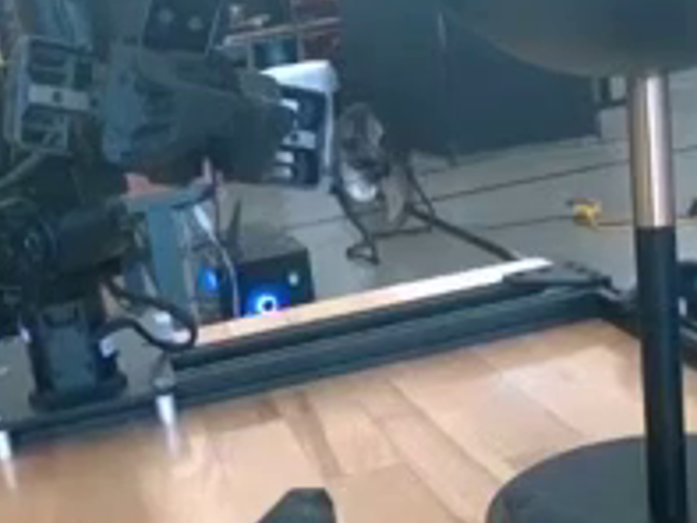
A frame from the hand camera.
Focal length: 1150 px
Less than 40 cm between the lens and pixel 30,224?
no
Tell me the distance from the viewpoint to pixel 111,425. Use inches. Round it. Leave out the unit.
29
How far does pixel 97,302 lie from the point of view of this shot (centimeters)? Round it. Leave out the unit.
75
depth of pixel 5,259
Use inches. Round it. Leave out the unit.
28
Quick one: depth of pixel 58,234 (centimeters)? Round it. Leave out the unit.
71
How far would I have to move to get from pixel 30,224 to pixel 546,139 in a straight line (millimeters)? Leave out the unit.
4353
